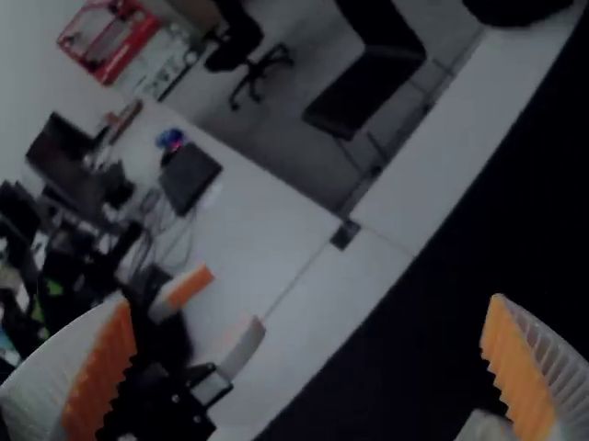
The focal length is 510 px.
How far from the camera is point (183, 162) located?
5.120 feet

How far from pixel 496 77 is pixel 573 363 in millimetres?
722

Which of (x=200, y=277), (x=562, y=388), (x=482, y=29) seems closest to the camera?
(x=562, y=388)

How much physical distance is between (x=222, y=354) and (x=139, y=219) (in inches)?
56.93

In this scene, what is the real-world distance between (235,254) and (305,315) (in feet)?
1.011

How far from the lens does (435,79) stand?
2.252 metres

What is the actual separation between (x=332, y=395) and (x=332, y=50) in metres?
3.163

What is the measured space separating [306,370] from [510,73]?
0.539 m

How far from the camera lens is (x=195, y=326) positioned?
37.85 inches

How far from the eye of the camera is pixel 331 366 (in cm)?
62.8

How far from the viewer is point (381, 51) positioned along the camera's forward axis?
5.605 feet

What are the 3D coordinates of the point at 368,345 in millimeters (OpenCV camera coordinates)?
(82, 141, 605)

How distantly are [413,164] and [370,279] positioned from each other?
19.6cm

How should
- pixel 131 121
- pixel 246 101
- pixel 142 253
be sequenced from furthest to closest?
pixel 246 101
pixel 131 121
pixel 142 253

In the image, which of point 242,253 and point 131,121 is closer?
point 242,253

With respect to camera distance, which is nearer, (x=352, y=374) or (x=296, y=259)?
(x=352, y=374)

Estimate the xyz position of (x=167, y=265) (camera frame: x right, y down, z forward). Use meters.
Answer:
(-0.331, 0.089, 1.229)

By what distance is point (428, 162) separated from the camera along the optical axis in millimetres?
733

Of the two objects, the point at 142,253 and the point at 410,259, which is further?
the point at 142,253

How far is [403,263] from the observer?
0.657m

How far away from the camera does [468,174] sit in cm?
65.7

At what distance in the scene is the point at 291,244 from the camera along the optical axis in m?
0.878

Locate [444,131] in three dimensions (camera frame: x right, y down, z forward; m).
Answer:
(0.221, -0.151, 0.744)
